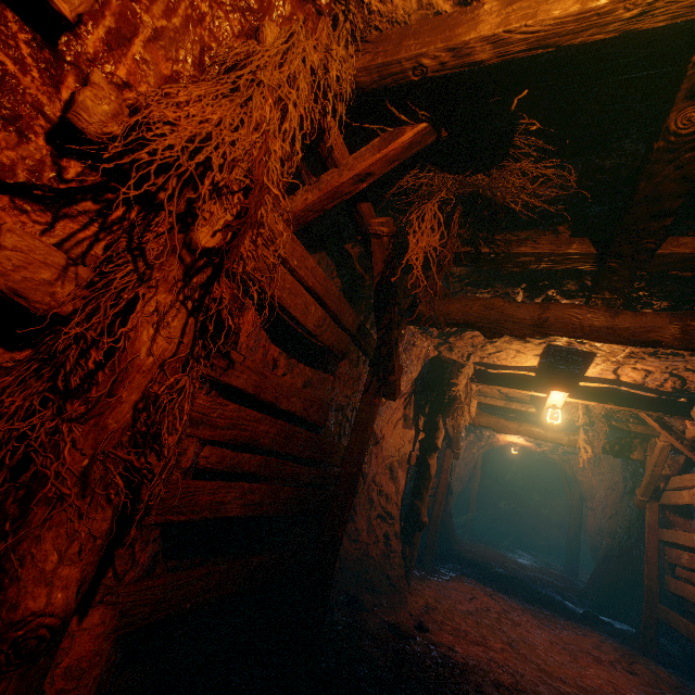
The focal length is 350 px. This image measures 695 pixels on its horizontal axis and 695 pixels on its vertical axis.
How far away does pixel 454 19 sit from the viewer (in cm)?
189

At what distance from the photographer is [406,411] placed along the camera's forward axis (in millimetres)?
6820

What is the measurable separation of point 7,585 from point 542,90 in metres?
3.32

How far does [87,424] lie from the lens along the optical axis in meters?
1.23

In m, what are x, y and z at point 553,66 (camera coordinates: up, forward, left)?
(1.57, 1.94, -1.15)

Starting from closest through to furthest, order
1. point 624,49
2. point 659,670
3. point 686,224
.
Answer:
point 624,49, point 686,224, point 659,670

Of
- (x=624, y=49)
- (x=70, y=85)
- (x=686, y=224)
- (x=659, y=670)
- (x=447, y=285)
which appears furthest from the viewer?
(x=659, y=670)

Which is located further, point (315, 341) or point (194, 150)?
point (315, 341)

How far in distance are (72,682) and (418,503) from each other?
5.79 meters

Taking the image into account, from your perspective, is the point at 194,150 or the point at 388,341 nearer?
the point at 194,150

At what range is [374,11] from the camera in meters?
2.19

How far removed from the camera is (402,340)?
230 inches

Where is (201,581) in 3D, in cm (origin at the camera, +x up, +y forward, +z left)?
(-147, 218, 92)

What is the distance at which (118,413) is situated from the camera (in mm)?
1261

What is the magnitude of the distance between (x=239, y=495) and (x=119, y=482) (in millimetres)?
1290

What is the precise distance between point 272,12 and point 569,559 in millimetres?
18821

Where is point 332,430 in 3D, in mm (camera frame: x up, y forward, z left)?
(-950, 3973, 168)

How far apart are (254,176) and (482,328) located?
3.06m

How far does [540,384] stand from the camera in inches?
267

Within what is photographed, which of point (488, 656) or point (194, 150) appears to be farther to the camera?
point (488, 656)

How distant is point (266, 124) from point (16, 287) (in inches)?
48.4

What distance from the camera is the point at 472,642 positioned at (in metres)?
4.73

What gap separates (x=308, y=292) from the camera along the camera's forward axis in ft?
9.50
